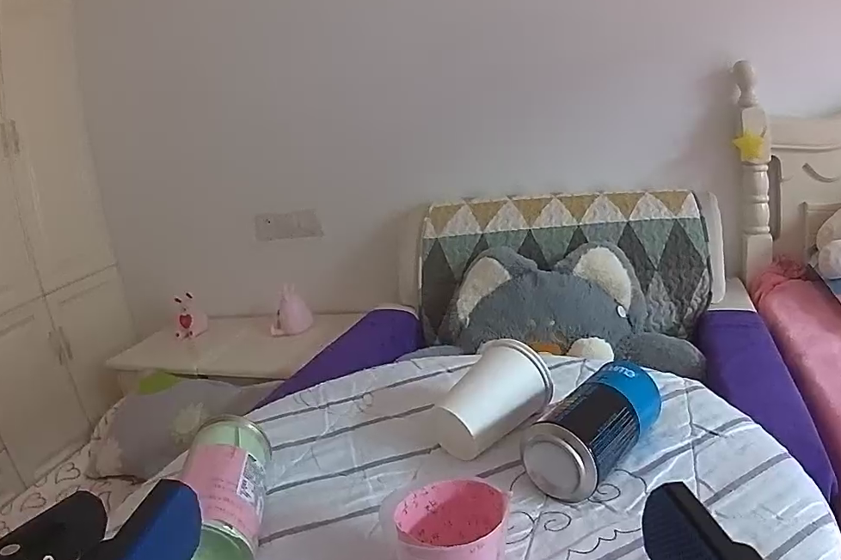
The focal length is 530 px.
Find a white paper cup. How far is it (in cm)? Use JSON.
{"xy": [491, 403], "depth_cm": 42.1}
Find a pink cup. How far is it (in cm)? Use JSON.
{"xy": [452, 551], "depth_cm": 24.5}
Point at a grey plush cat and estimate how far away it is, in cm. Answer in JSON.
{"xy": [558, 302], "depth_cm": 101.8}
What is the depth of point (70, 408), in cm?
179.2
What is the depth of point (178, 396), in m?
1.30
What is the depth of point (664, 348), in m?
0.89
